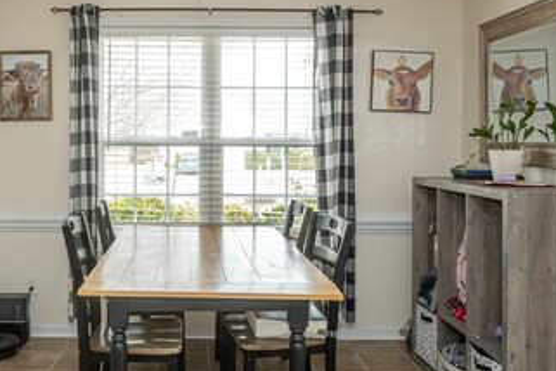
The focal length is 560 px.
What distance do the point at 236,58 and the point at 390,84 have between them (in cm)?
103

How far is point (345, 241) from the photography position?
8.27 ft

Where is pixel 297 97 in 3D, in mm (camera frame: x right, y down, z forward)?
(112, -594, 3835)

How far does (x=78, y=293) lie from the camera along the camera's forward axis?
2.02m

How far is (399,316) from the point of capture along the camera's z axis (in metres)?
3.93

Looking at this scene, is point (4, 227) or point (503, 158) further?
point (4, 227)

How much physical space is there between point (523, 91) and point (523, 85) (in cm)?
3

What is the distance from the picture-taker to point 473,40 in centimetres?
375

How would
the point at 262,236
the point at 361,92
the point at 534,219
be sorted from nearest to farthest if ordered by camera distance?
the point at 534,219 < the point at 262,236 < the point at 361,92

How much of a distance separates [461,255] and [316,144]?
115 cm

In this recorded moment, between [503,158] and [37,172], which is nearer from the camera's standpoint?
[503,158]

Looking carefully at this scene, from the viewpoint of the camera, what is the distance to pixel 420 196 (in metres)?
3.59

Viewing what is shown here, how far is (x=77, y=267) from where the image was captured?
2230 millimetres

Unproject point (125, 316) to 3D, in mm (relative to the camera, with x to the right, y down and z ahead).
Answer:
(-574, 489, 2048)

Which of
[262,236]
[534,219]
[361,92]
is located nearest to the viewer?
[534,219]

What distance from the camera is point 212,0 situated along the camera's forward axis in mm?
3635

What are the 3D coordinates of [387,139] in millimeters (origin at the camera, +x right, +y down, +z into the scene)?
(701, -309, 3872)

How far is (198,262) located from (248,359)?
453 millimetres

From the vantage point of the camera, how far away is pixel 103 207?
3.26 meters

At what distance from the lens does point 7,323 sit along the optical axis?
3.38 meters

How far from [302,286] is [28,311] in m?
2.25

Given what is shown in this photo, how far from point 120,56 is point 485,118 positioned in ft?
7.62
